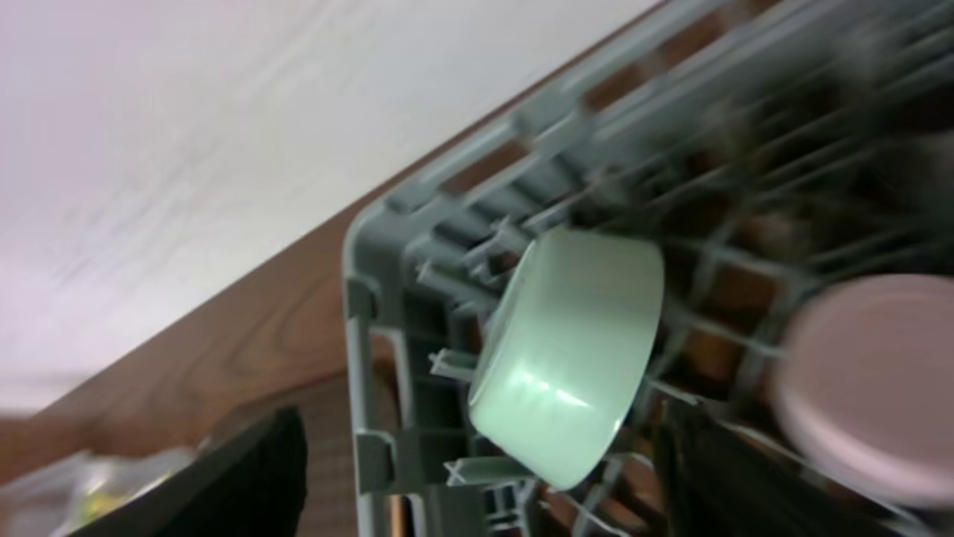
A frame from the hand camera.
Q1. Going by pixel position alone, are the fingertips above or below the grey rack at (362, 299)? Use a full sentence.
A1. In the photo, the fingertips are below the grey rack at (362, 299).

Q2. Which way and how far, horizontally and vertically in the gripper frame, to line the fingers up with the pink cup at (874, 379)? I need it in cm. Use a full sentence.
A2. The alignment correction needed for the pink cup at (874, 379) in the gripper frame is 13.4 cm to the right and 3.0 cm down.

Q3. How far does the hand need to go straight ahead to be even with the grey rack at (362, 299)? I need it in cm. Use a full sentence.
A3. Ignoring sideways offset, the grey rack at (362, 299) is ahead of the fingertips along the gripper's pointing direction by 19.4 cm.

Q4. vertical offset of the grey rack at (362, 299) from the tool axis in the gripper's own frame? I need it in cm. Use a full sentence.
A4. The up/down offset of the grey rack at (362, 299) from the tool axis, in the gripper frame, is 7.3 cm down.

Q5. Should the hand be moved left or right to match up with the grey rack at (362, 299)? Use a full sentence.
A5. With the gripper as reference, the grey rack at (362, 299) sits to the left.

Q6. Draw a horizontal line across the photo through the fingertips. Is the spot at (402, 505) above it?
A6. No.

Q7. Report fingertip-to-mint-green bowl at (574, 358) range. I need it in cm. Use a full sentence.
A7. Measured from the fingertips, the mint-green bowl at (574, 358) is 10.6 cm away.

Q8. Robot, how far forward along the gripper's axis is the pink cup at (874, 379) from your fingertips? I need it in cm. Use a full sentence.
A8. Counting only the direction the gripper points, the pink cup at (874, 379) is ahead of the jaw tips by 5.9 cm.

